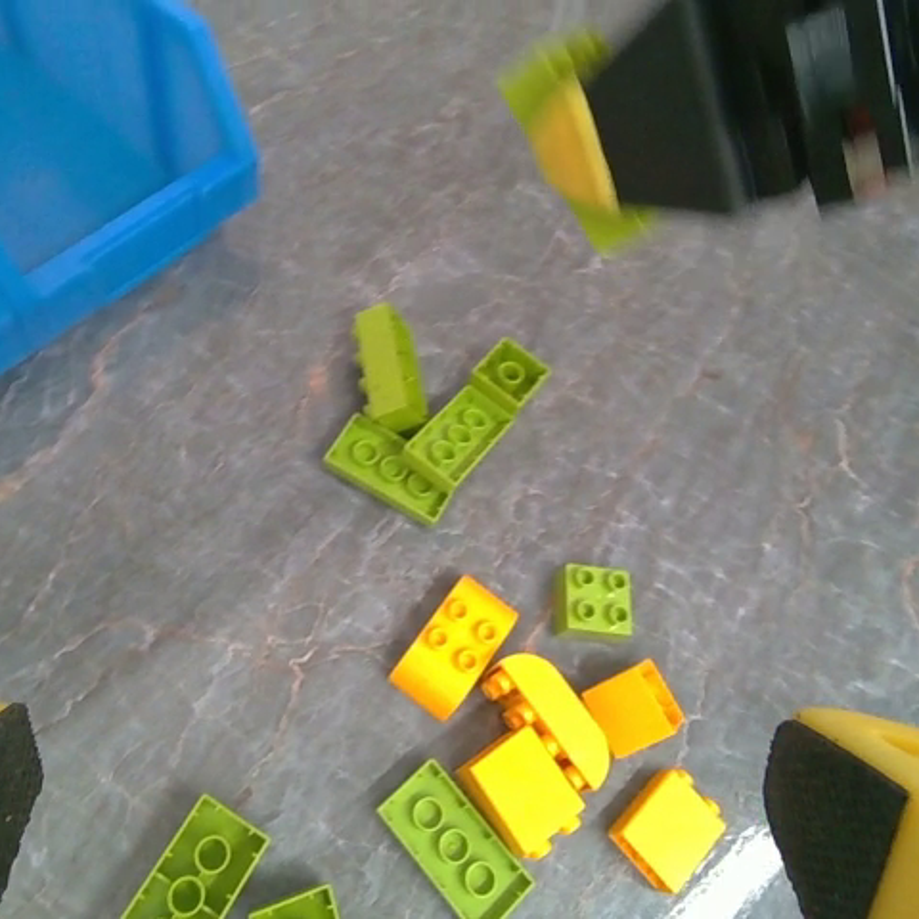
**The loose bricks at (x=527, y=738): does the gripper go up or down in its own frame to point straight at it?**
Down.

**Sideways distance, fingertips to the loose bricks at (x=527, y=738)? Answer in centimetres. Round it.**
5cm right.

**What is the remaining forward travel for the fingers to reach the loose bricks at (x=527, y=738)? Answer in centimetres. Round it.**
16cm.

